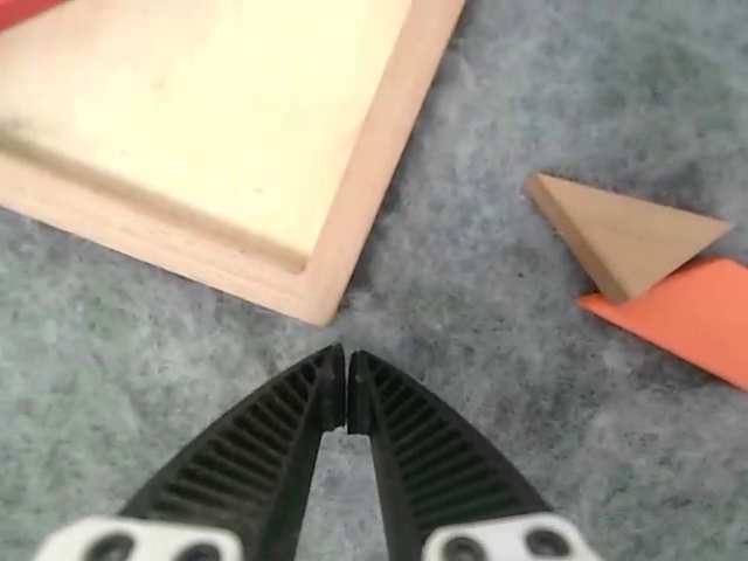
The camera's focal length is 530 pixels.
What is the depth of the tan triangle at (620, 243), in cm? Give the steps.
Actual size ~ 2.3 cm
Edge pixels: (606, 296), (632, 198)
Size in the image = sqrt((632 - 606)**2 + (296 - 198)**2) = 101 px
Distance from the camera = focal length * actual size / size in the image = 530 * 2.3 / 101 = 12.1 cm
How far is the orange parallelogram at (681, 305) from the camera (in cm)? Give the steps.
Actual size ~ 2.2 cm
Edge pixels: (661, 346), (705, 261)
Size in the image = sqrt((705 - 661)**2 + (346 - 261)**2) = 96 px
Distance from the camera = focal length * actual size / size in the image = 530 * 2.2 / 96 = 12.1 cm
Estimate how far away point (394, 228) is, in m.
0.13
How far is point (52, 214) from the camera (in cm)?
11.5
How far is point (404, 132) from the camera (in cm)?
11.7
